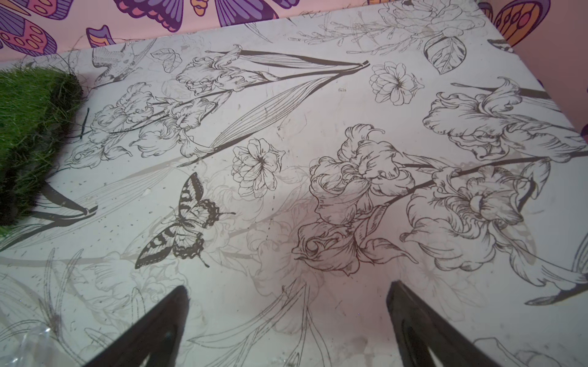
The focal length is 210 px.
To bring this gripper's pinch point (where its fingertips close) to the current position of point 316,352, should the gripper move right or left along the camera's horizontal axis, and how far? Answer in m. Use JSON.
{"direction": "right", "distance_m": 0.018}

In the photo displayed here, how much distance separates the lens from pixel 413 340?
0.08 m

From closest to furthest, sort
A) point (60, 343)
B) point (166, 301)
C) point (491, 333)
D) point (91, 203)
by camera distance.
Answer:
point (166, 301), point (491, 333), point (60, 343), point (91, 203)

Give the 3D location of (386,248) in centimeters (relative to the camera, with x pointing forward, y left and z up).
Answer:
(16.2, -7.7, -5.0)

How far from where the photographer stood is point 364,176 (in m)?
0.19

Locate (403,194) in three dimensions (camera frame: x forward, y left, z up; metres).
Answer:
(0.179, -0.099, -0.012)

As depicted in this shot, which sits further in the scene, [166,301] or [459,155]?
[459,155]

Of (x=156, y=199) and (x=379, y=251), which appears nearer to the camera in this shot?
(x=379, y=251)

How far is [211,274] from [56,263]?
0.15 m

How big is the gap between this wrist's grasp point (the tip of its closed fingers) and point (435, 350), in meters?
0.06

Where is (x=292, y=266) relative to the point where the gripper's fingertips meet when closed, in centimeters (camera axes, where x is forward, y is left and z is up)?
(6.8, -0.2, -1.4)

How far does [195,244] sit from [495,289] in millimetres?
228

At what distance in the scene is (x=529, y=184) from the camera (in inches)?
6.71

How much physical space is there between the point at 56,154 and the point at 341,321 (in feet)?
1.14

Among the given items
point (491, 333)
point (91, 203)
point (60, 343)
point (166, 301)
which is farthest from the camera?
point (91, 203)

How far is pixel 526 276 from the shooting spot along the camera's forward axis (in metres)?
0.14

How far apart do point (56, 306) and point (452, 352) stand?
268mm

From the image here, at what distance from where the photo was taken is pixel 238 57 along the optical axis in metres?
0.29

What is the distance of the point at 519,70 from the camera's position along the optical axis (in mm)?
223

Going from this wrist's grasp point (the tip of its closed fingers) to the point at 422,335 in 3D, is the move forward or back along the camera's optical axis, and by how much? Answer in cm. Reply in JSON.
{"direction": "back", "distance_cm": 2.1}

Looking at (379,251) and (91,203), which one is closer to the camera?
(379,251)

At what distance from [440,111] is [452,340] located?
0.698ft

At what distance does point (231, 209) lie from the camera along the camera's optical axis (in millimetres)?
190

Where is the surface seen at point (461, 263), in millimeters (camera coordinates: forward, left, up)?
(152, -127, -58)

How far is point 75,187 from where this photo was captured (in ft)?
0.72

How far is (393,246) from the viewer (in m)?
0.16

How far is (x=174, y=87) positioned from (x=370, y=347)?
331mm
